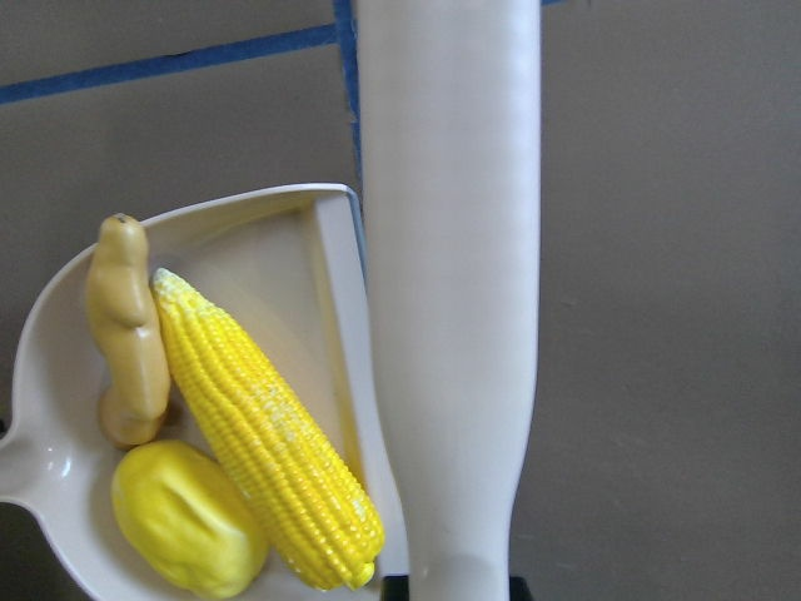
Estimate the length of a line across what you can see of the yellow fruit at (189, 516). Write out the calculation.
Real span: about 5.7 cm
Edges: (147, 560), (228, 478)
Span in the image = sqrt((228 - 147)^2 + (560 - 478)^2) = 115 px
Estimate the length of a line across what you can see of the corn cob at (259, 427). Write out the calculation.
Real span: about 4.9 cm
Edges: (218, 457), (298, 400)
Span in the image = sqrt((298 - 218)^2 + (457 - 400)^2) = 98 px
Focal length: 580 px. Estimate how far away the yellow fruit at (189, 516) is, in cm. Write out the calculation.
Depth = focal length * real span / span in the image = 580 * 5.7 / 115 = 28.7 cm
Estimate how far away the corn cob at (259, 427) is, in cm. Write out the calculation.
Depth = focal length * real span / span in the image = 580 * 4.9 / 98 = 29.0 cm
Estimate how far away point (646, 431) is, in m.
0.35
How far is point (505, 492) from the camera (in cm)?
11.2
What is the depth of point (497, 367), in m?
0.11
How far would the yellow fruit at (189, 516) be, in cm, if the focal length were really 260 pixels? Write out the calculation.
Depth = focal length * real span / span in the image = 260 * 5.7 / 115 = 12.9 cm
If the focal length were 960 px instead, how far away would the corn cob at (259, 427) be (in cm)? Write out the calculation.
Depth = focal length * real span / span in the image = 960 * 4.9 / 98 = 48.0 cm
